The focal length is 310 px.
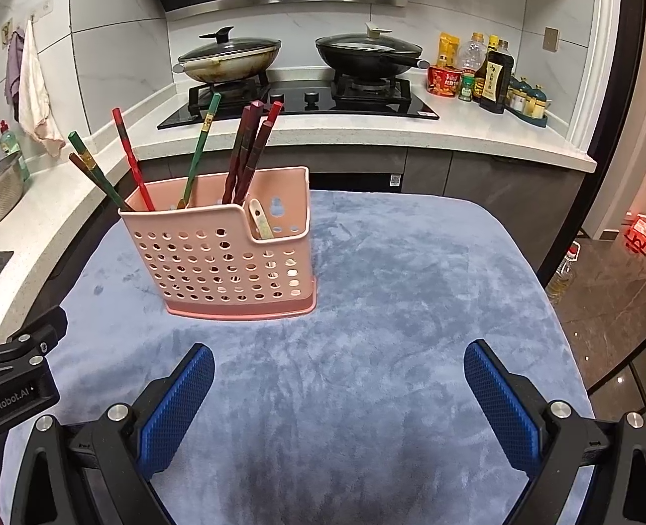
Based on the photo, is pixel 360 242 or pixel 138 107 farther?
pixel 138 107

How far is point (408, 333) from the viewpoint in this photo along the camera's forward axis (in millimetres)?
307

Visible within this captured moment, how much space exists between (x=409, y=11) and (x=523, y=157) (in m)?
0.722

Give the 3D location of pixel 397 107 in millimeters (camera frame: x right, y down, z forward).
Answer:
(198, -419, 742)

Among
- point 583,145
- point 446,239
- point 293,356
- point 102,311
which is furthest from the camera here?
point 583,145

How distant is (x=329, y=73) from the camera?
1010mm

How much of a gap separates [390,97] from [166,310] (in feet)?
2.607

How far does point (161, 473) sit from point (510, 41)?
1594mm

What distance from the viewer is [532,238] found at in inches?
34.48

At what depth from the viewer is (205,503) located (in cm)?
18.8

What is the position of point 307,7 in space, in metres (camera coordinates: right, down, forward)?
(-0.073, -0.927, 0.840)

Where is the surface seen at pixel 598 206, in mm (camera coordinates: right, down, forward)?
(1957, -399, 1516)

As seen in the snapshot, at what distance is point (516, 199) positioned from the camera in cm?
76.9

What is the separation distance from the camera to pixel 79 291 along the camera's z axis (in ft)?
1.193

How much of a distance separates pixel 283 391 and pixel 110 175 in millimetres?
603

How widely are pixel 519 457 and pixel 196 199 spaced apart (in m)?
0.330

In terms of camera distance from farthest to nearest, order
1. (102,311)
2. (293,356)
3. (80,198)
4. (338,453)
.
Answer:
1. (80,198)
2. (102,311)
3. (293,356)
4. (338,453)

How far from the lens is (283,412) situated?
0.833 ft

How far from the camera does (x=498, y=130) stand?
0.705 m

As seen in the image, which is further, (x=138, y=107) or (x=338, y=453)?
(x=138, y=107)

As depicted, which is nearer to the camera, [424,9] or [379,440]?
[379,440]

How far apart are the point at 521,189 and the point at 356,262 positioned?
2.210ft

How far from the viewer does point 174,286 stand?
1.023ft
